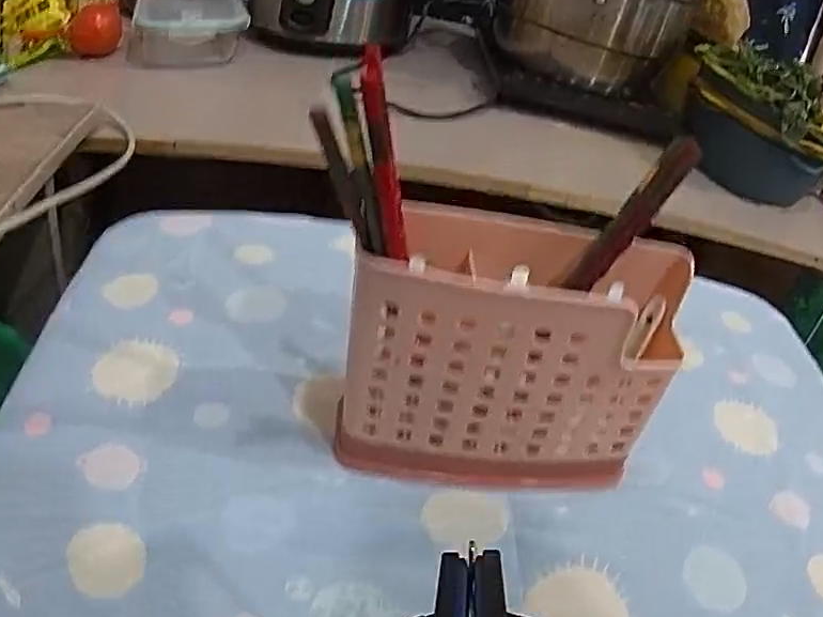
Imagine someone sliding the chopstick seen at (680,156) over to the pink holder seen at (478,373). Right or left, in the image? Left
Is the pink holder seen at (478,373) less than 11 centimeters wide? No
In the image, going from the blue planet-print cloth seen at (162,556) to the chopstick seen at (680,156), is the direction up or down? Up
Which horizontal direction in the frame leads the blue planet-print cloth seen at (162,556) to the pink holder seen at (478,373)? Right
